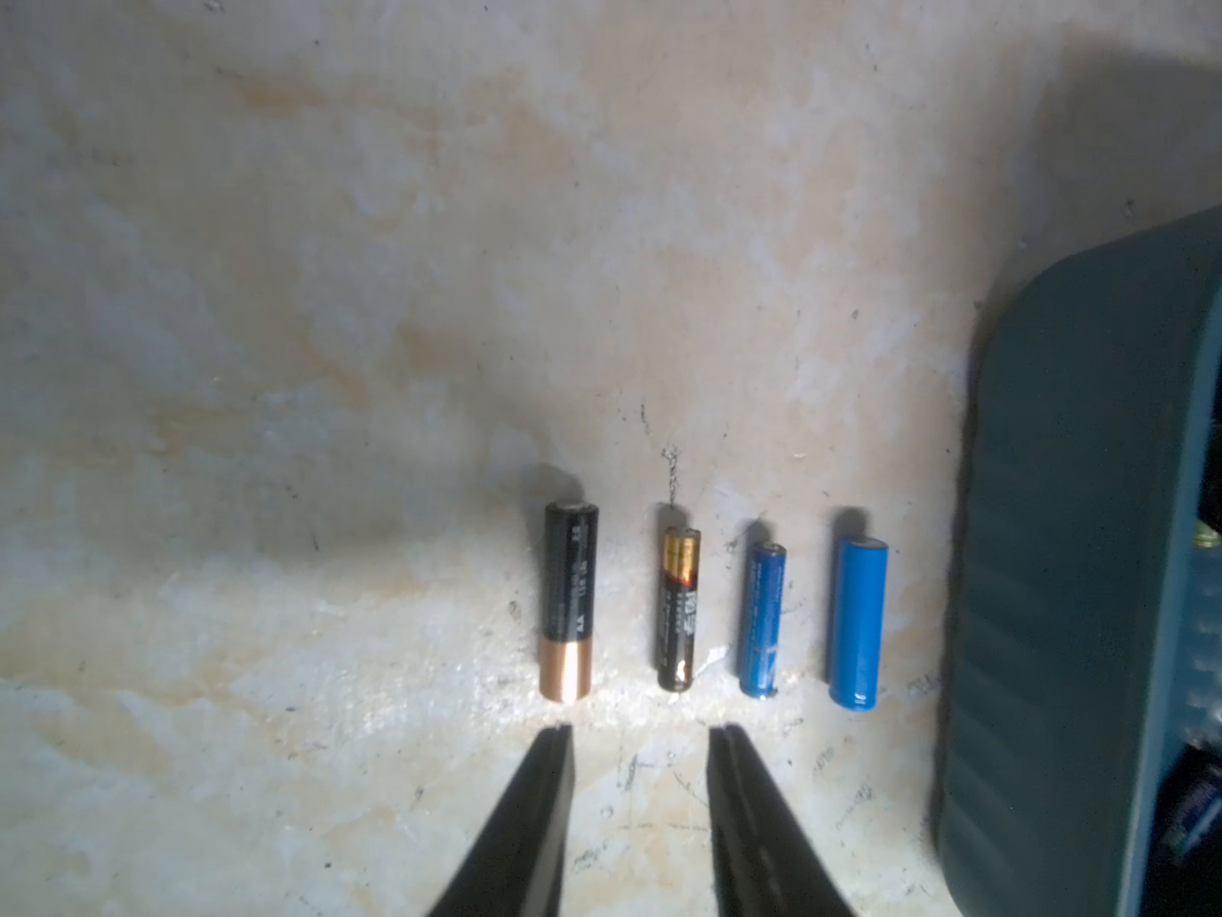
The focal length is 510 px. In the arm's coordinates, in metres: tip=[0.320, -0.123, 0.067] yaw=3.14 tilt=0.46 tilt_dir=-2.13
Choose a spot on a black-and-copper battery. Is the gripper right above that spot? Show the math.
Black-and-copper battery: at (567, 622)
Where the gripper would land: (610, 632)
Gap right in the picture ~ -0.013 m
Gap up in the picture ~ 0.008 m
Picture right, in the arm's axes = (cos(yaw), sin(yaw)) = (cos(3.14), sin(3.14)) = (-1.000, 0.002)
Picture up, in the arm's axes = (-sin(yaw), cos(yaw)) = (-0.002, -1.000)
Move = gap right * picture right + gap up * picture up = -0.013 * (-1.000, 0.002) + 0.008 * (-0.002, -1.000) = (0.013, -0.008) m
Target = tip + move = (0.320, -0.123) + (0.013, -0.008) = (0.333, -0.131) m
Length of the move = sqrt(0.013**2 + (-0.008)**2) = 0.015 m
Lined up (within 0.02 m)? 0.015 < 0.02, so yes
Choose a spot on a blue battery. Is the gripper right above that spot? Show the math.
Blue battery: at (863, 552)
Where the gripper would land: (610, 632)
Gap right in the picture ~ 0.072 m
Gap up in the picture ~ 0.020 m
Picture right, in the arm's axes = (cos(yaw), sin(yaw)) = (cos(3.14), sin(3.14)) = (-1.000, 0.002)
Picture up, in the arm's axes = (-sin(yaw), cos(yaw)) = (-0.002, -1.000)
Move = gap right * picture right + gap up * picture up = 0.072 * (-1.000, 0.002) + 0.020 * (-0.002, -1.000) = (-0.072, -0.020) m
Target = tip + move = (0.320, -0.123) + (-0.072, -0.020) = (0.248, -0.143) m
Length of the move = sqrt((-0.072)**2 + (-0.020)**2) = 0.075 m
Lined up (within 0.02 m)? 0.075 >= 0.02, so no
